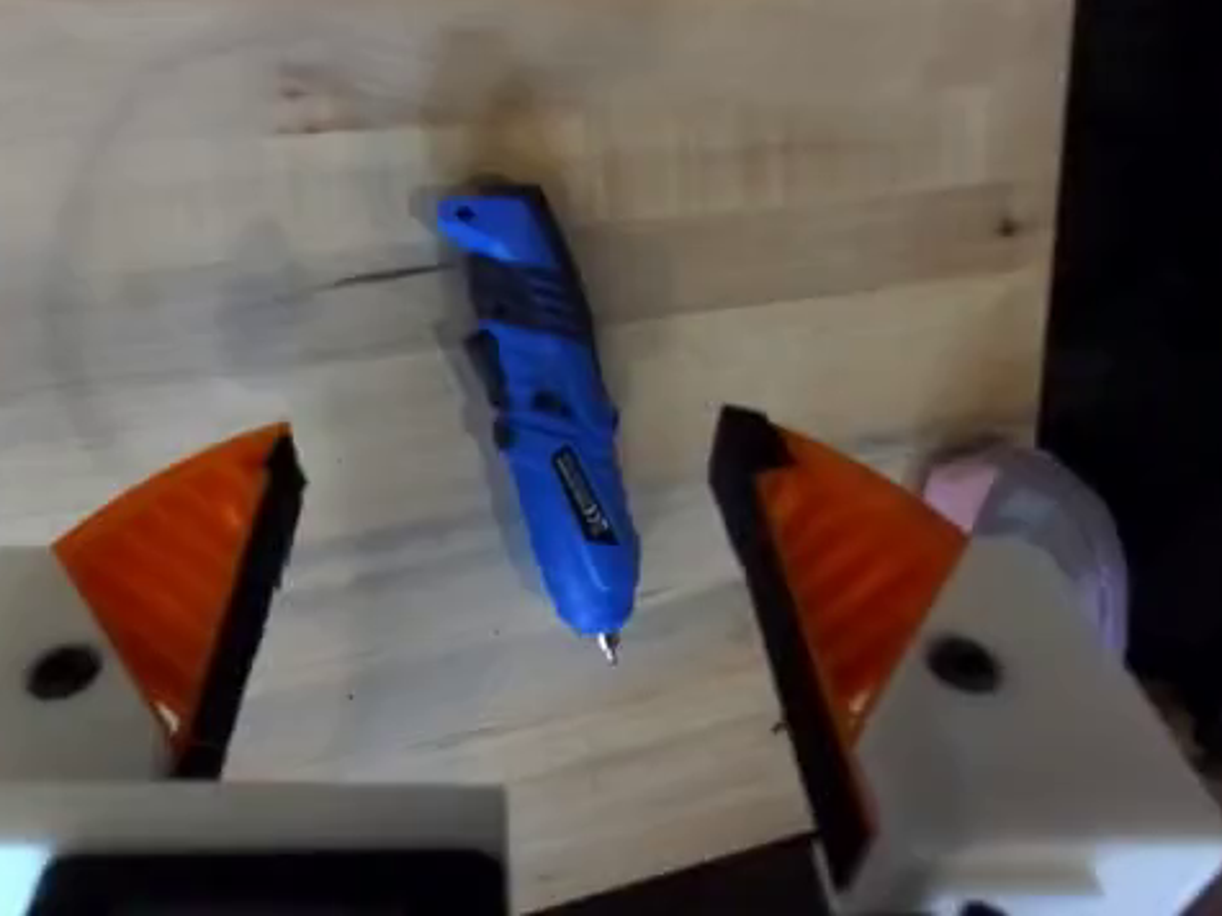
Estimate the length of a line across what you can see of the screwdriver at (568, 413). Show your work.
Real span ≈ 5.4 cm
Opposite edges: (492, 434), (613, 401)
Span in the image = √((613 - 492)² + (434 - 401)²) = 125 px
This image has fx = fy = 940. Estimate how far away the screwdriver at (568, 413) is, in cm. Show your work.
Depth = focal length · real span / span in the image = 940 · 5.4 / 125 = 40.6 cm
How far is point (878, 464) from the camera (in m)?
0.482
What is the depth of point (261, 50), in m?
0.361
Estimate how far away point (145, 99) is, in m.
0.352
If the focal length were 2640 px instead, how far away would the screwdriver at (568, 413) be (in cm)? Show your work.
Depth = focal length · real span / span in the image = 2640 · 5.4 / 125 = 114.0 cm
